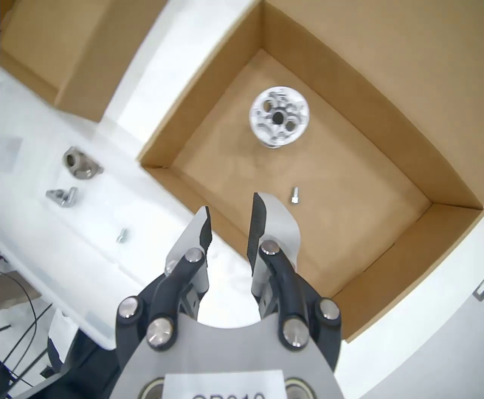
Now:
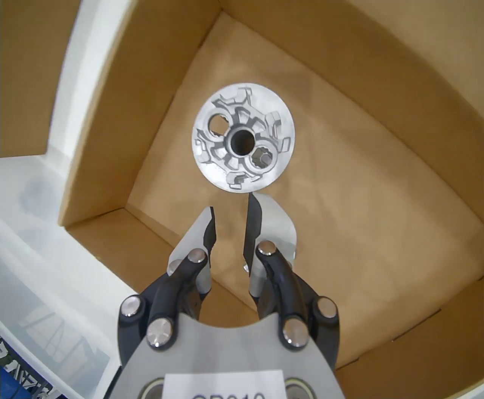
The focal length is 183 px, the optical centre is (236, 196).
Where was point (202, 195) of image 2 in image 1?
[234, 161]
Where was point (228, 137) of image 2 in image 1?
[271, 114]
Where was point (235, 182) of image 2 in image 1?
[274, 136]
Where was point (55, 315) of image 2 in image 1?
[55, 285]
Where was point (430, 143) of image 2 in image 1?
[374, 129]
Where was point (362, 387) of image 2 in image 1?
[346, 305]
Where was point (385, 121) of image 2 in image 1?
[351, 119]
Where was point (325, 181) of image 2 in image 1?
[317, 155]
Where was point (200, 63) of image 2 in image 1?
[244, 75]
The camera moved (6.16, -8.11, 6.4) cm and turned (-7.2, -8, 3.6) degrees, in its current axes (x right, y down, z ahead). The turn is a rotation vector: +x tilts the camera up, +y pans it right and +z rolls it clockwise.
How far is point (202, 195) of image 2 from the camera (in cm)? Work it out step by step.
Match in image 1: (234, 161)
Lens distortion: small
Without the rotation = (234, 161) rotated by (7.2, 8, -3.6) degrees = (257, 135)
Parallax in y = 135 − 195 = -60 px
Pixels from centre = 135 − 196 = -61 px
Depth = (focal length × move down − pixels from centre × move ahead) / parallax = (183 × (-8.11) − (-61) × 6.4) / (-60) = (-1484.13 − (-390.4)) / (-60) = -1093.73 / (-60) = 18.2 cm
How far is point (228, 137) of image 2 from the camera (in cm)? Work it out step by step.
Match in image 1: (271, 114)
Lens distortion: small
Without the rotation = (271, 114) rotated by (7.2, 8, -3.6) degrees = (295, 78)
Parallax in x = 295 − 228 = 67 px
Pixels from centre = 295 − 236 = 59 px
Depth = (focal length × move right − pixels from centre × move ahead) / parallax = (183 × 6.16 − 59 × 6.4) / 67 = (1127.28 − 377.6) / 67 = 749.68 / 67 = 11.2 cm
